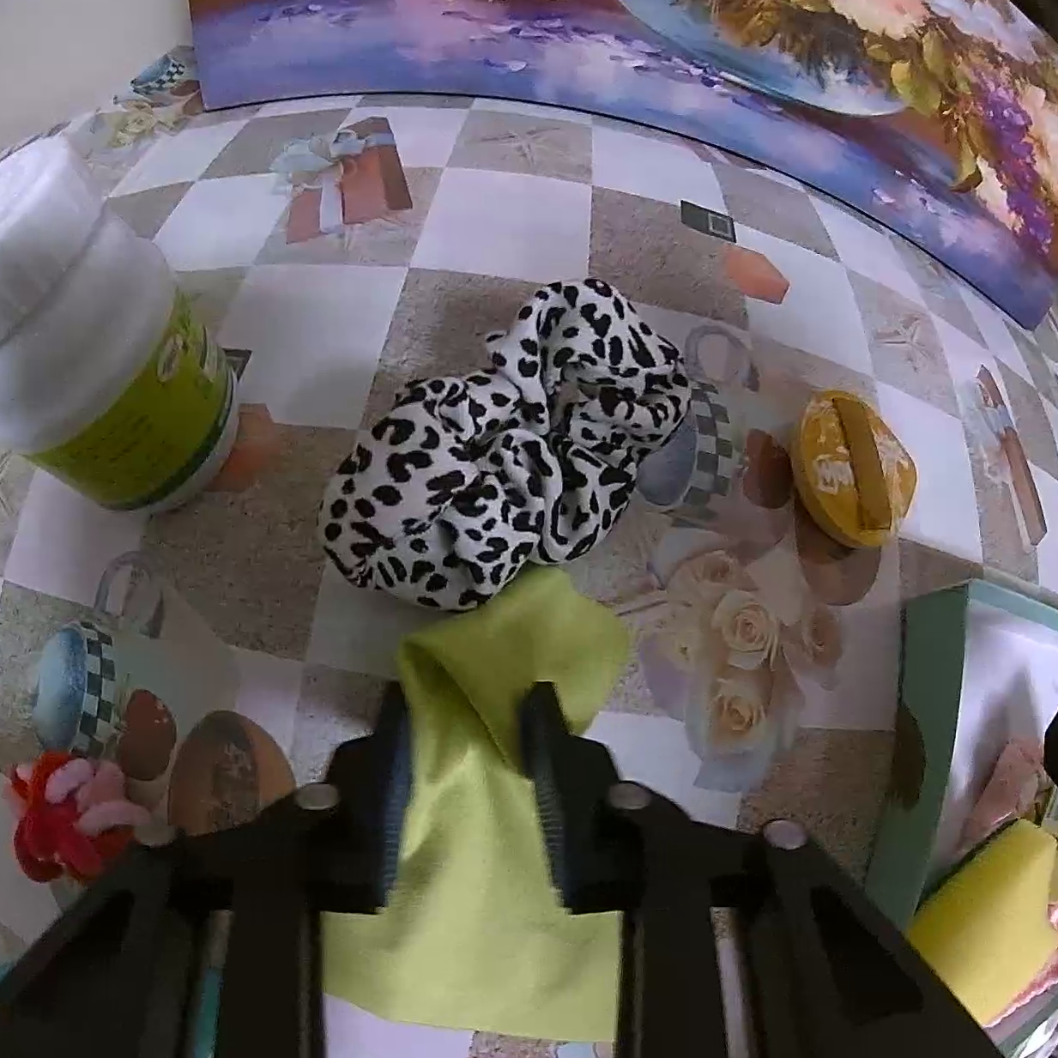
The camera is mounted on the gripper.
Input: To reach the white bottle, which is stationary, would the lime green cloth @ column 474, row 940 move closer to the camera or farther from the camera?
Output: closer
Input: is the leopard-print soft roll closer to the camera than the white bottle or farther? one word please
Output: farther
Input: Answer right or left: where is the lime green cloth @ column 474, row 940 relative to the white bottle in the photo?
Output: right
